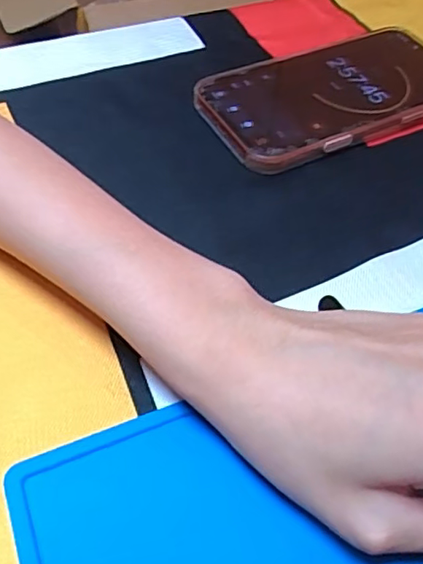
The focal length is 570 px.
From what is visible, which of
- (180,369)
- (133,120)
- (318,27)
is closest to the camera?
(180,369)

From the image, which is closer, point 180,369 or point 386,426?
point 386,426

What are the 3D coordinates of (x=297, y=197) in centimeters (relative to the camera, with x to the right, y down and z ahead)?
(4.3, -4.3, 28.8)

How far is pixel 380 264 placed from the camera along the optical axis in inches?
10.84

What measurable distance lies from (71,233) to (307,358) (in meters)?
0.09

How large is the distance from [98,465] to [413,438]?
108mm

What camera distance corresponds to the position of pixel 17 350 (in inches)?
9.13

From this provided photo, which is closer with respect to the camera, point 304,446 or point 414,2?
point 304,446

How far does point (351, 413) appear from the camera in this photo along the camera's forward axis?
16.9 centimetres

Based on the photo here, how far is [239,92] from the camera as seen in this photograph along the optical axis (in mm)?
330

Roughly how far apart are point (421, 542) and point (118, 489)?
98 millimetres

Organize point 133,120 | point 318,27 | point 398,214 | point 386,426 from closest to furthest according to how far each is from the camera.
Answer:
point 386,426, point 398,214, point 133,120, point 318,27

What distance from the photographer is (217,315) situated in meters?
0.20

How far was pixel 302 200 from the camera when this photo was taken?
0.29m

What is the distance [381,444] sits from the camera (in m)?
0.16

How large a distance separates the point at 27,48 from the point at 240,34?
0.476 ft

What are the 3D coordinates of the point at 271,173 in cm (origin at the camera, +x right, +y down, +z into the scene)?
(3.2, -5.8, 30.3)

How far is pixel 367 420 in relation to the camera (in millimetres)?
166

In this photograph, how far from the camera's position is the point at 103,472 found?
0.21 meters

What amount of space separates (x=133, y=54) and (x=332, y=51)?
0.13 metres

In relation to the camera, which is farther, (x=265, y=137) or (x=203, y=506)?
(x=265, y=137)

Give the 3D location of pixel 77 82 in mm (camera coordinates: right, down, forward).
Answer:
(-83, -124, 348)

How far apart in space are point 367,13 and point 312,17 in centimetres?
4.6
